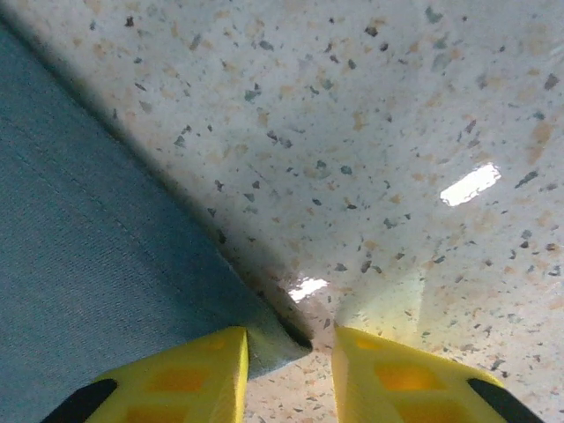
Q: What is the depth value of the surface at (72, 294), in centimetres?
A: The depth is 8.8 cm.
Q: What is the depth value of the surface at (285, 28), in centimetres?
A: The depth is 6.3 cm.
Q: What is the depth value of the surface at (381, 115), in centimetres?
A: The depth is 6.7 cm.
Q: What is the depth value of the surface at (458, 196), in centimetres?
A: The depth is 7.1 cm.
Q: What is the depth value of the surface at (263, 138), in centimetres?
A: The depth is 7.2 cm.
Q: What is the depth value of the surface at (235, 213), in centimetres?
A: The depth is 8.0 cm.
